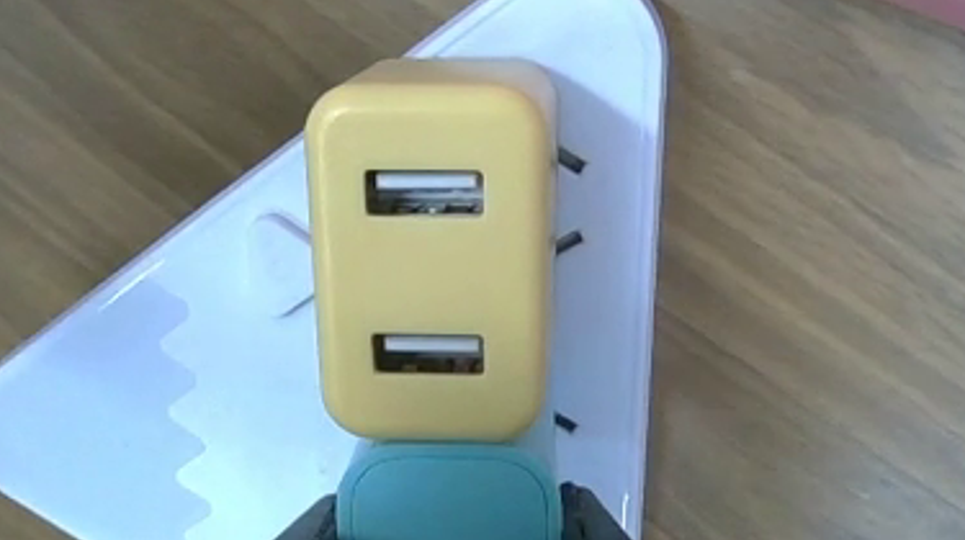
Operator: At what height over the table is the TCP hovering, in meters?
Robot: 0.053 m
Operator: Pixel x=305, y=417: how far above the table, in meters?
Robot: 0.043 m
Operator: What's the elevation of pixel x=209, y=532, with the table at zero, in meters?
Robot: 0.045 m
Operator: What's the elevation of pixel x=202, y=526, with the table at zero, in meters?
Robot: 0.046 m
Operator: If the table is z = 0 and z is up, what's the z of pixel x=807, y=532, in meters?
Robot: 0.000 m
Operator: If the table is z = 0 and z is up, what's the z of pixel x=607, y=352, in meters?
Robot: 0.025 m
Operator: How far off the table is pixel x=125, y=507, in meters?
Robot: 0.048 m
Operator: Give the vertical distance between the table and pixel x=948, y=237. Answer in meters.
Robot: 0.000 m
